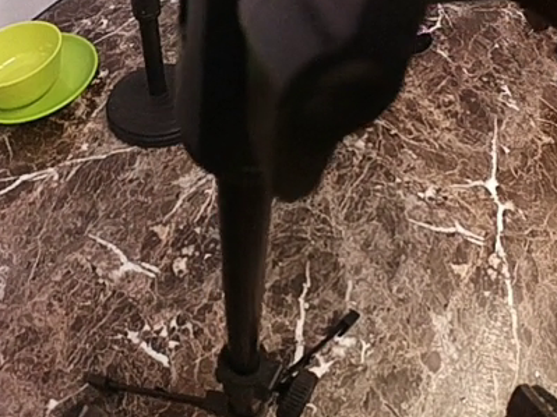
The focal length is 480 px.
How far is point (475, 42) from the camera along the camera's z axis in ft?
1.857

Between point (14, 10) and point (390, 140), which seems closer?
point (390, 140)

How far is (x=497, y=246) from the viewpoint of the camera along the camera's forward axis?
0.384 meters

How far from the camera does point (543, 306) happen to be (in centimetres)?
35.1

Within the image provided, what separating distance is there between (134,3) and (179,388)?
29.6 cm

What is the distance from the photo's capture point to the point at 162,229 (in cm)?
38.1

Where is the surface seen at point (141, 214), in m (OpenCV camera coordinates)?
(-0.113, 0.006, 0.388)

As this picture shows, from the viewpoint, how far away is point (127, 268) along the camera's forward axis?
359 millimetres

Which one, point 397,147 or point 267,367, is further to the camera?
point 397,147

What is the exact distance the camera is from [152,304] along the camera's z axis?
0.343m

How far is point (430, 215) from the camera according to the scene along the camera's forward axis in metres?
0.401

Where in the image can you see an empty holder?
(289,43)

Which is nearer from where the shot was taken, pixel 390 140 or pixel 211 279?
pixel 211 279

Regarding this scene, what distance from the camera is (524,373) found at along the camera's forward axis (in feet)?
1.041

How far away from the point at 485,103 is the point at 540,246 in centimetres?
18.6

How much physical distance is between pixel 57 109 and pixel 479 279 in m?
0.432

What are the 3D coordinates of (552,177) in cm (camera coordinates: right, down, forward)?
(27.8, -2.7, 43.4)

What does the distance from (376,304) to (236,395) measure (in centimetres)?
19.9
